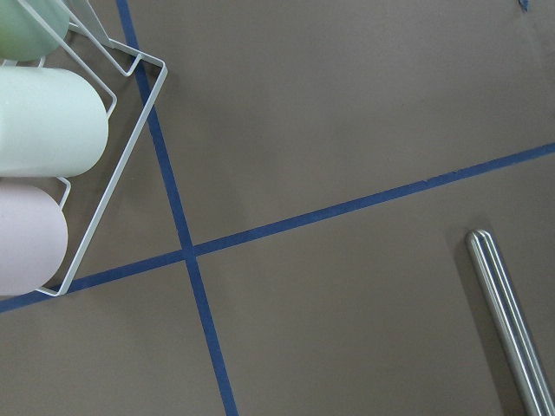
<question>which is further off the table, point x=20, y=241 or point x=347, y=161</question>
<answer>point x=20, y=241</answer>
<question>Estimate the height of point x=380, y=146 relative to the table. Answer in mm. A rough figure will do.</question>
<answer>about 0 mm</answer>
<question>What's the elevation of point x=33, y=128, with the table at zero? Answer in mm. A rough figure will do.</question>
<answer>about 141 mm</answer>
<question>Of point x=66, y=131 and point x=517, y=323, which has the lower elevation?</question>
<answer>point x=517, y=323</answer>
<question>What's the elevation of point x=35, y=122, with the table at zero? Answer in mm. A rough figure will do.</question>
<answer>about 141 mm</answer>
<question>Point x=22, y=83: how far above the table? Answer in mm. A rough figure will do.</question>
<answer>about 143 mm</answer>
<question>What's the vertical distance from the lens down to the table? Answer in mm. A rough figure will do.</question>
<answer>about 370 mm</answer>
